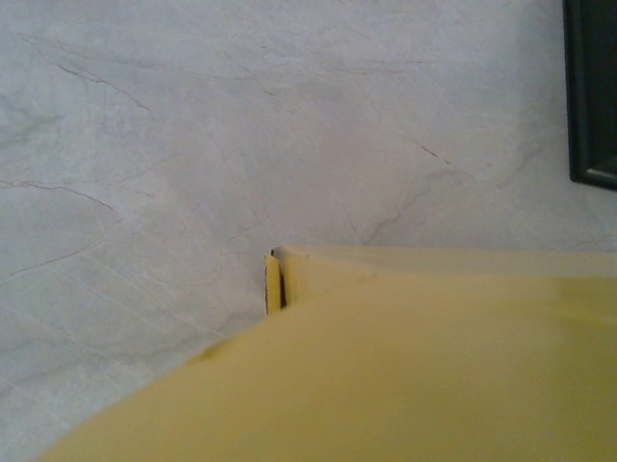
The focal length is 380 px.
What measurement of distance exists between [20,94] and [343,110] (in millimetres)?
160

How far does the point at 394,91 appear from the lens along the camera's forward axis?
0.694ft

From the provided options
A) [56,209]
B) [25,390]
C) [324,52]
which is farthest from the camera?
[324,52]

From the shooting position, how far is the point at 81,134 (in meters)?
0.18

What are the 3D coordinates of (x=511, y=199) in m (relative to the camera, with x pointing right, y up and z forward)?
(0.112, 0.018, 0.202)

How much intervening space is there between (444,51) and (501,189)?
9.1 cm

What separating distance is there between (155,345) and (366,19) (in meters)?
0.21

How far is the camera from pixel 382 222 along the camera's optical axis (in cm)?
18.9

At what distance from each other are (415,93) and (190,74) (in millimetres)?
124

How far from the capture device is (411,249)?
0.19 meters

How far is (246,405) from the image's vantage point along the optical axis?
0.07 m

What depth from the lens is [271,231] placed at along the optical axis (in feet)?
0.59

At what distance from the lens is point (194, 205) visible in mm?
178

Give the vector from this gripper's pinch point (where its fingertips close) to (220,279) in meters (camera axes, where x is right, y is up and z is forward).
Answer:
(-0.038, 0.014, 0.077)

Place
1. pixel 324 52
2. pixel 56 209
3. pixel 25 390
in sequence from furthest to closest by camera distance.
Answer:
pixel 324 52 → pixel 56 209 → pixel 25 390

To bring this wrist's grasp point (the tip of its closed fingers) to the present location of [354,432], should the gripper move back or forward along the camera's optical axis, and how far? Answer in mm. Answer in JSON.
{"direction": "back", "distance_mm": 32}

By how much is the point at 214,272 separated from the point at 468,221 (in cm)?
13.0

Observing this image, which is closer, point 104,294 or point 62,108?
point 104,294

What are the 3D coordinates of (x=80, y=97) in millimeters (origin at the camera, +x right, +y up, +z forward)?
(-110, 67, 185)

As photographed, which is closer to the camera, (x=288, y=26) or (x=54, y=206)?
(x=54, y=206)

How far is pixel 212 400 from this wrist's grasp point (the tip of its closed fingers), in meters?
0.03

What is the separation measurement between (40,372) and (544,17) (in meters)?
0.34

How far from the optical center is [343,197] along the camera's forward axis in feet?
0.62

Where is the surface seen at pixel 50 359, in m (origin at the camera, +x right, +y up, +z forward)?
(-0.103, -0.052, 0.152)

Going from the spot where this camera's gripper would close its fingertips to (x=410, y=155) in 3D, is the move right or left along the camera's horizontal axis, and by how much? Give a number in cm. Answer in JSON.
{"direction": "right", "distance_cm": 5.6}

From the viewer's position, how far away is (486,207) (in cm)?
19.9

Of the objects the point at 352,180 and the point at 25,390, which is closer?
the point at 25,390
